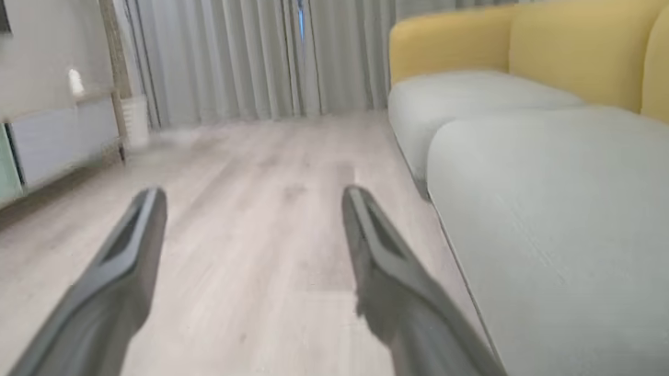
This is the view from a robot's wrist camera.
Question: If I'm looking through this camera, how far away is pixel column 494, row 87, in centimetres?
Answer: About 194 cm

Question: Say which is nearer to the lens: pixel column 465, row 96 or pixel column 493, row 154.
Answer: Pixel column 493, row 154

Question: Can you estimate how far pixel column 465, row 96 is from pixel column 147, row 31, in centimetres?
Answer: About 280 cm

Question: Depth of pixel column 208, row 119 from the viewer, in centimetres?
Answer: About 372 cm

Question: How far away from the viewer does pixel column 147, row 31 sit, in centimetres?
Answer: About 349 cm

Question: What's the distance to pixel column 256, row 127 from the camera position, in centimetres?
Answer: About 339 cm

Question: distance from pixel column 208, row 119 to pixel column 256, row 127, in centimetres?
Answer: About 59 cm

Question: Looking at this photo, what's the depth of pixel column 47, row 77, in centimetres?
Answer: About 244 cm

